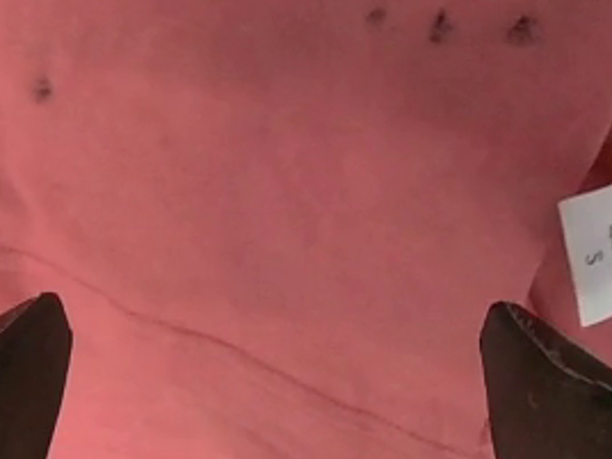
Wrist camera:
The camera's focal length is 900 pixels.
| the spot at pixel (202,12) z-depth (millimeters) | 179 |
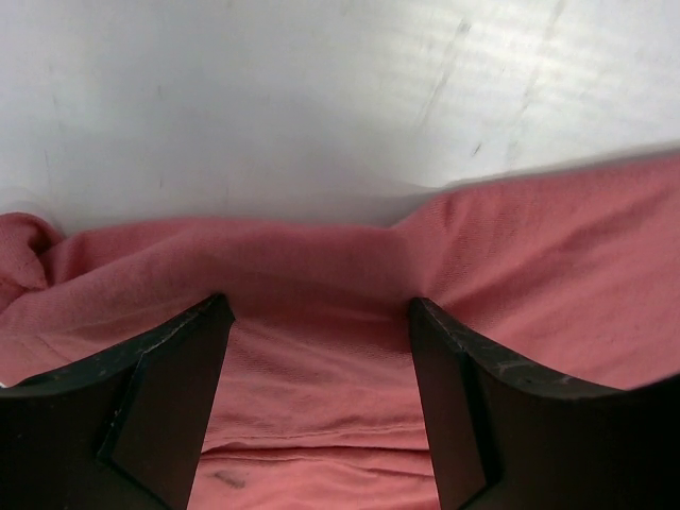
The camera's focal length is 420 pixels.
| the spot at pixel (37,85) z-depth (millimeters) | 114 |
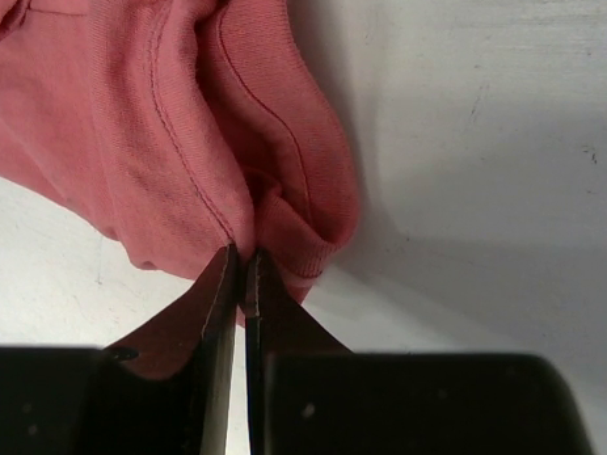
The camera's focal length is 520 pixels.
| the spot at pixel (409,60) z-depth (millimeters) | 115 |
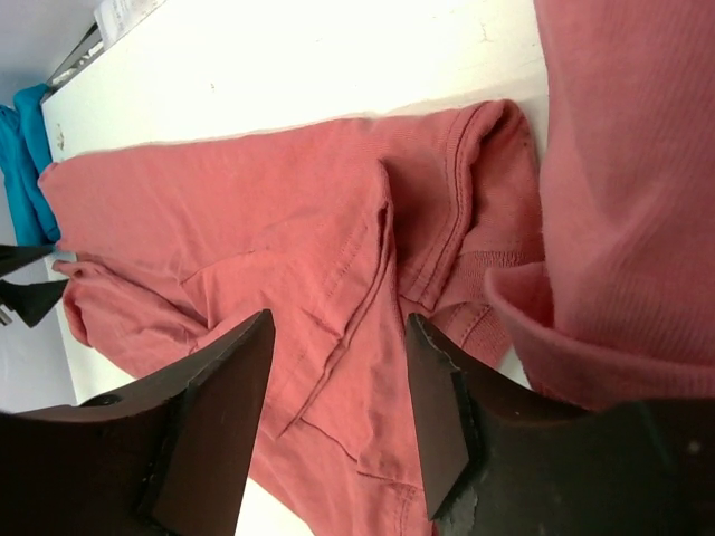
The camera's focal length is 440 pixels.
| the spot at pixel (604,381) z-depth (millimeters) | 65 |
